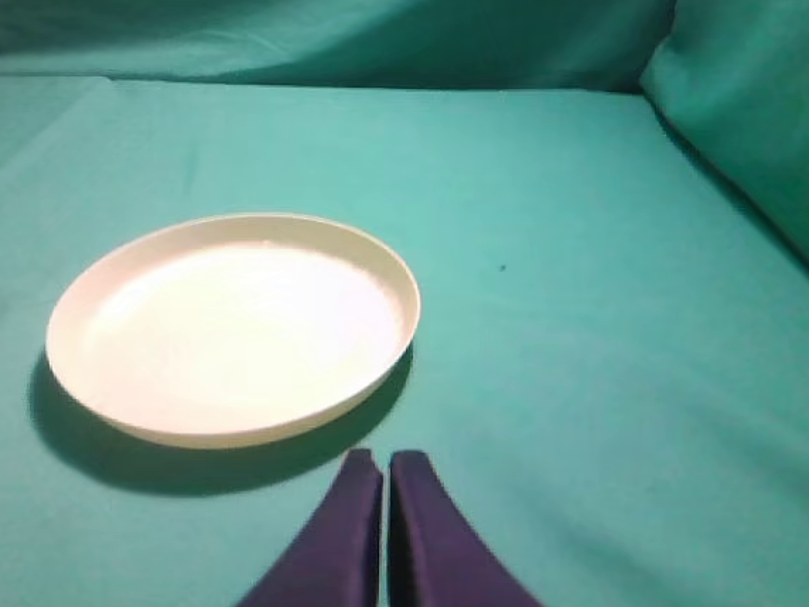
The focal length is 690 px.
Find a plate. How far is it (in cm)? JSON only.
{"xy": [231, 324], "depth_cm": 37.6}
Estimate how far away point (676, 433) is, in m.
0.315
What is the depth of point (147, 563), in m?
0.260
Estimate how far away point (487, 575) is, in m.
0.075
